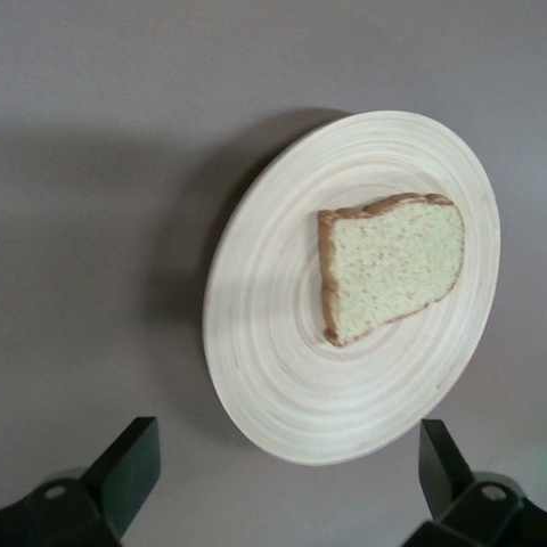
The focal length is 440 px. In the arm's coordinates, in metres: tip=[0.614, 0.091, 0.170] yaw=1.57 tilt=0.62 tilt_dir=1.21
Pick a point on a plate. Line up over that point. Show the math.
Plate: at (291, 377)
Going straight down, the gripper lands at: (158, 307)
Gap right in the image: about 0.095 m
Gap up in the image: about -0.080 m
Image right, in the arm's axes = (cos(yaw), sin(yaw)) = (cos(1.57), sin(1.57)) = (0.001, 1.000)
Image up, in the arm's axes = (-sin(yaw), cos(yaw)) = (-1.000, 0.001)
Move = gap right * image right + gap up * image up = 0.095 * (0.001, 1.000) + (-0.080) * (-1.000, 0.001) = (0.080, 0.095) m
New position = tip + move = (0.614, 0.091) + (0.080, 0.095) = (0.694, 0.186) m
Distance to move = sqrt(0.080^2 + 0.095^2) = 0.124 m
Lined up already (within 0.02 m)? 0.124 >= 0.02, so no
